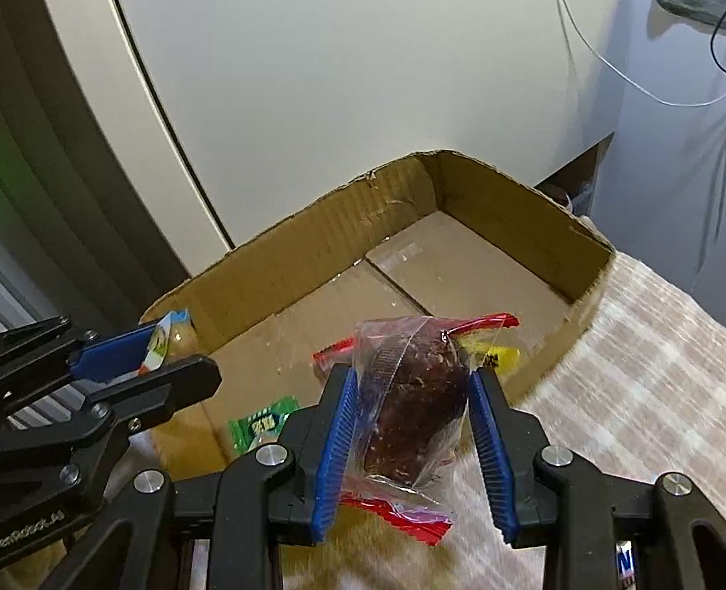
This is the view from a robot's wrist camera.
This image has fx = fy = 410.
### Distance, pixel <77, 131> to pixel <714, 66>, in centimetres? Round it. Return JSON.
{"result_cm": 76}

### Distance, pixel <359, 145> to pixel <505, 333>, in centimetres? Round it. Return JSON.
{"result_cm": 20}

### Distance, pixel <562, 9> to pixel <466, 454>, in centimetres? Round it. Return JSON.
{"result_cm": 47}

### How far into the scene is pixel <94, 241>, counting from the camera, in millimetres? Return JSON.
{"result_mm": 362}

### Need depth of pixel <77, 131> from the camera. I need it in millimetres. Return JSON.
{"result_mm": 288}

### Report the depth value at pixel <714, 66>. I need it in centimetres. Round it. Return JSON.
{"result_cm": 34}

